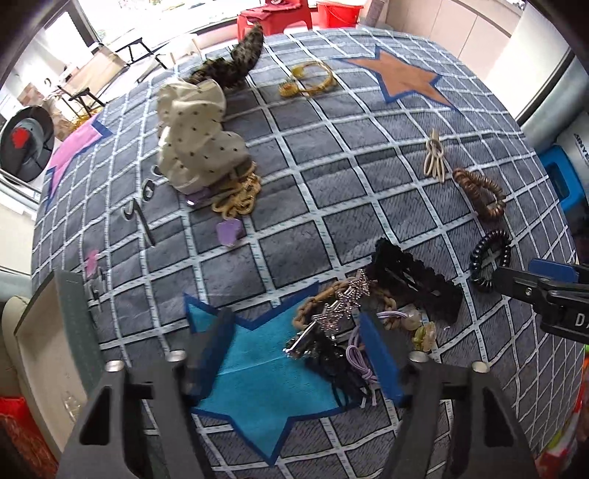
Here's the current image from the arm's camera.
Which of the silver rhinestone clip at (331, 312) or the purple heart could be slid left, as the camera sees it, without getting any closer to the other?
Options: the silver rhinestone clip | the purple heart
the purple heart

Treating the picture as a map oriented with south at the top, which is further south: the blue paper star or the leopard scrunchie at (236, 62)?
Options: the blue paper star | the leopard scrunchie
the leopard scrunchie

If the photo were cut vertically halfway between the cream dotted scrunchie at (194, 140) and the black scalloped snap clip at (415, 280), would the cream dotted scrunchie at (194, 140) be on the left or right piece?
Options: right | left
left

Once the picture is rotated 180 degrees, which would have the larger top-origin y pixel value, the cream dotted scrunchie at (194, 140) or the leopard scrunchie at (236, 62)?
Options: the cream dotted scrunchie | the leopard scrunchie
the leopard scrunchie

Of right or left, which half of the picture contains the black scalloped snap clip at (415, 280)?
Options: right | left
right

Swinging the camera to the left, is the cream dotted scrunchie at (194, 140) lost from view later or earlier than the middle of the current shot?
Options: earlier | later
later

